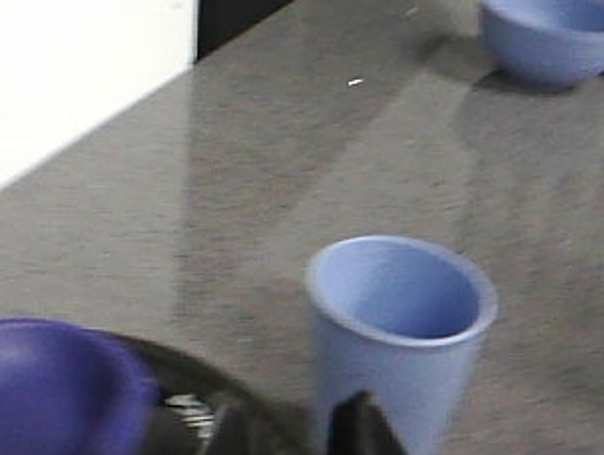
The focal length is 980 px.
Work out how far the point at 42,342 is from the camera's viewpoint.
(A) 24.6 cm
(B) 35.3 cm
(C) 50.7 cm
A
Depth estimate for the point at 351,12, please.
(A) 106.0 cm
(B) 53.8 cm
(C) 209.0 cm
A
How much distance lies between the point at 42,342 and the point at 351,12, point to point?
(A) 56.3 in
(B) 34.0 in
B
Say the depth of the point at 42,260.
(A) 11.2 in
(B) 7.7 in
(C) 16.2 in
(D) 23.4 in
D
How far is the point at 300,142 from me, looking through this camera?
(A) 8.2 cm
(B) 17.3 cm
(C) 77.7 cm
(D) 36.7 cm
C
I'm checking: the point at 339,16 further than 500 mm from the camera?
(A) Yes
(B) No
A
